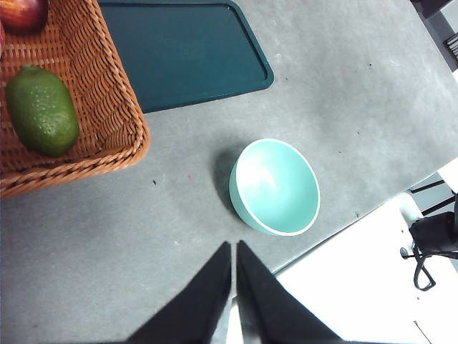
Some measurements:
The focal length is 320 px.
> Give the fingertip-relative position of the woven wicker basket at (108, 107), gripper frame.
[A] 13.0 centimeters left, 1.6 centimeters up, 23.1 centimeters forward
[B] 13.0 centimeters right, 1.6 centimeters up, 23.1 centimeters forward
A
> Which of the dark tray at (182, 46) and the dark green avocado at (42, 109) is closer to the fingertips?
[A] the dark green avocado
[B] the dark tray
A
